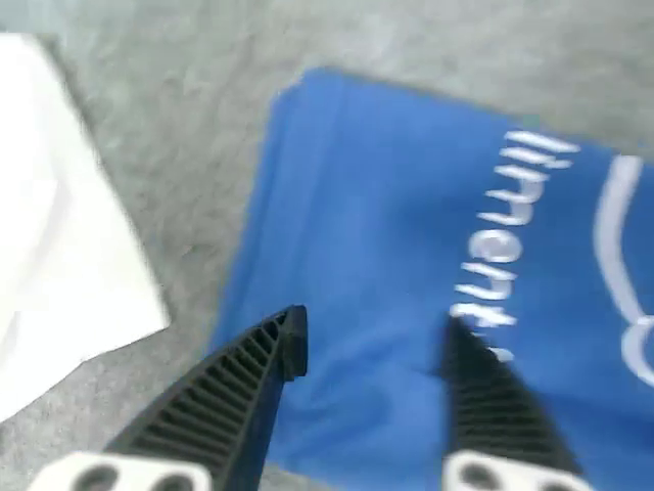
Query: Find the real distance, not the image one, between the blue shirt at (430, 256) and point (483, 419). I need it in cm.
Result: approx. 8.4 centimetres
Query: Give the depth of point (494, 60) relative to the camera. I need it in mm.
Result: approx. 167 millimetres
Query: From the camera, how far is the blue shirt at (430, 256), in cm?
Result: approx. 16.8 centimetres
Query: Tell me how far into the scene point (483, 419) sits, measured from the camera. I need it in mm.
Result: approx. 90 millimetres
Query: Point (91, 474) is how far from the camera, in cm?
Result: approx. 7.2 centimetres
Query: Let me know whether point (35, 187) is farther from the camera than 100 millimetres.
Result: yes
